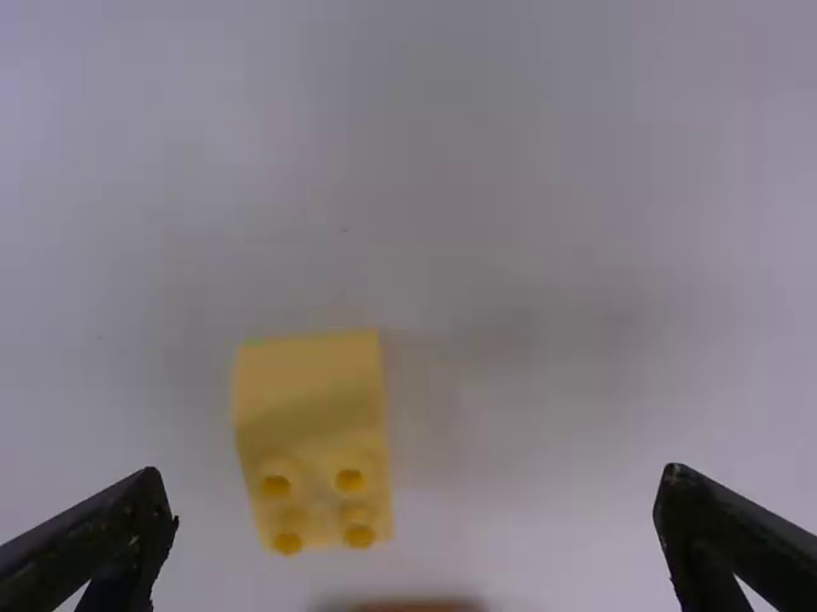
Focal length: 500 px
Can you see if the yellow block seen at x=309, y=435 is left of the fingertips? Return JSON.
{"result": true}

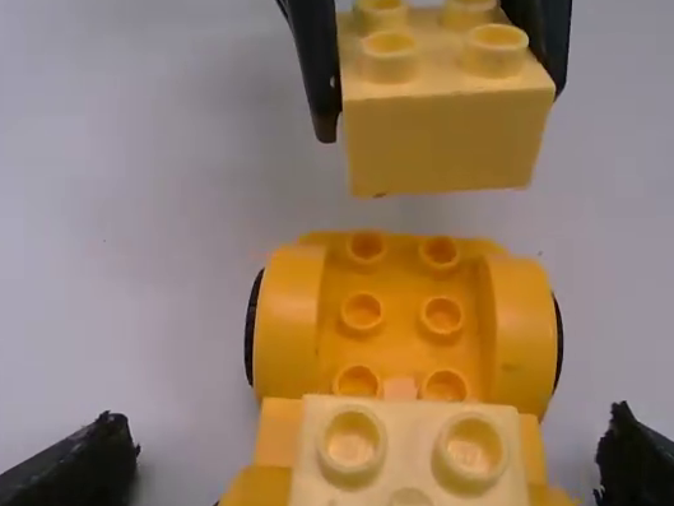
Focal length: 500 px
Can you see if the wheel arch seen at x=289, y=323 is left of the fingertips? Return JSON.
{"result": true}

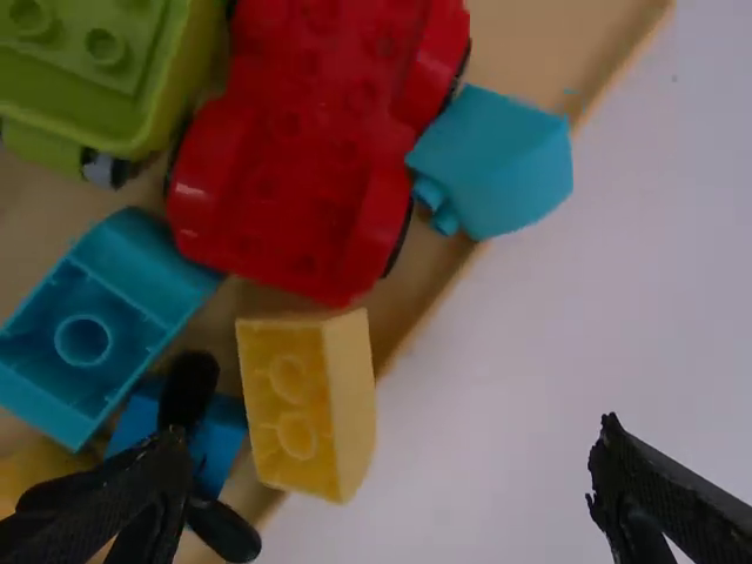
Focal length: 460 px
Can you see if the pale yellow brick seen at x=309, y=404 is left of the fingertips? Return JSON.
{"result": true}

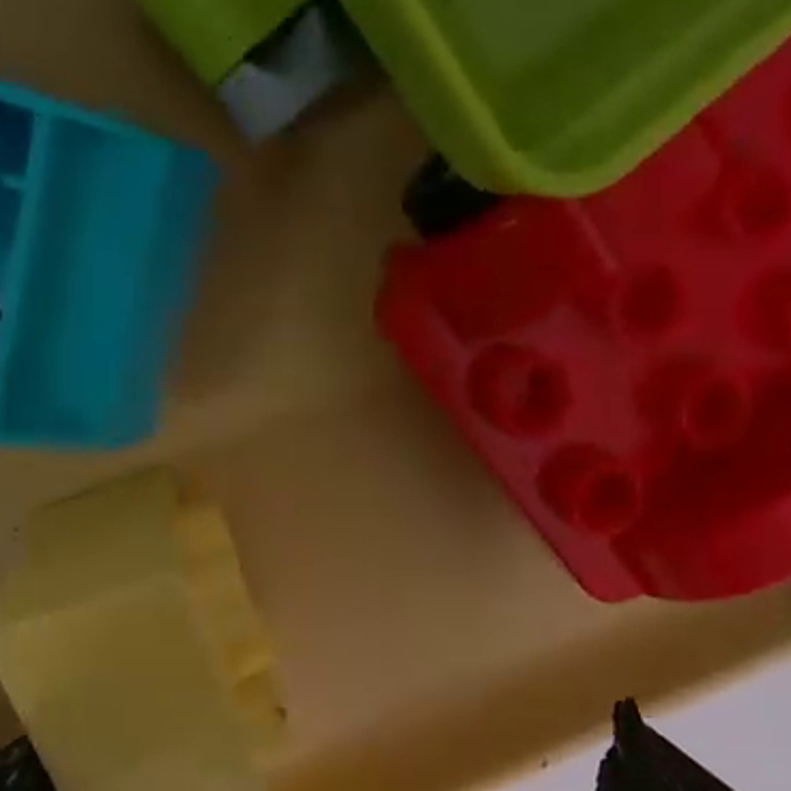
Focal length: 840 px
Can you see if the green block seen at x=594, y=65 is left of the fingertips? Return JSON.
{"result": false}

